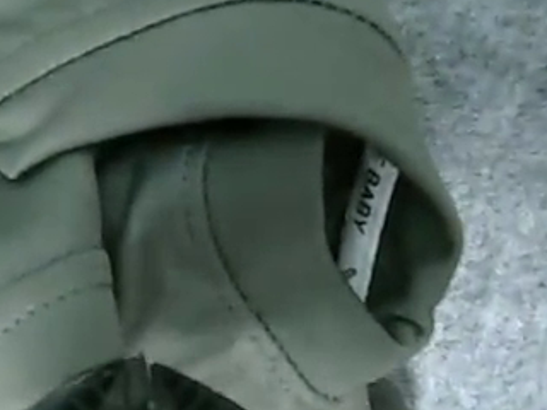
Is the green shirt @ (74,93) less than 95mm away from where the picture was taken? No.
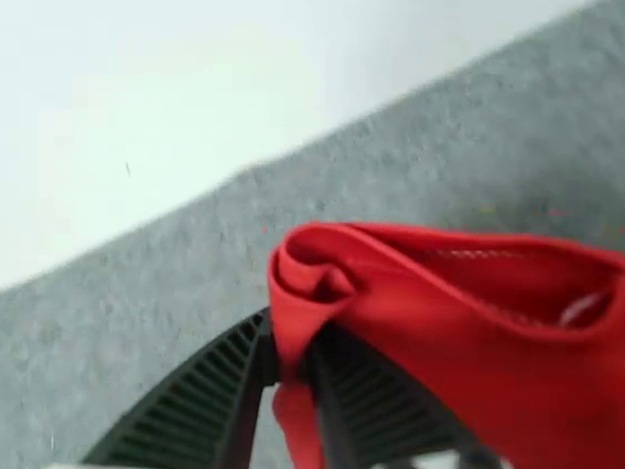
Is point (435,53) less than 200mm away from where the picture was taken? No.
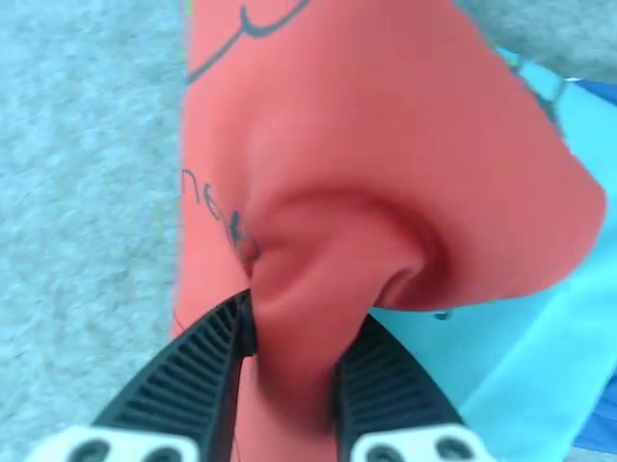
Is the light blue shirt @ (540,357) less than 400mm away from where the picture was taken? Yes.
